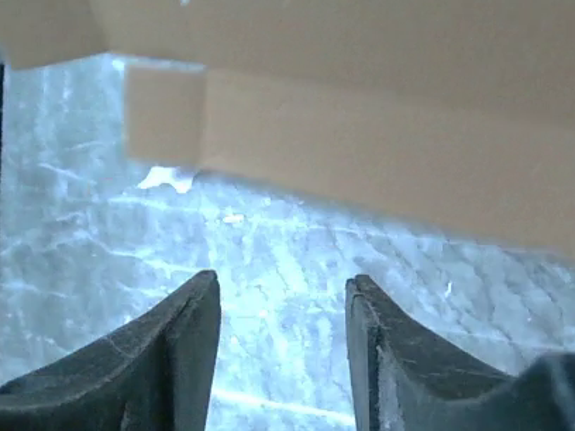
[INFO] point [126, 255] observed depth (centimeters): 29
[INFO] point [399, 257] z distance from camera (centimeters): 23
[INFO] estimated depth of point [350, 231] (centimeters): 24
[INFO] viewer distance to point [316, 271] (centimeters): 24
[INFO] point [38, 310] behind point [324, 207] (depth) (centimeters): 6
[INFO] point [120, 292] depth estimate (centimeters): 28
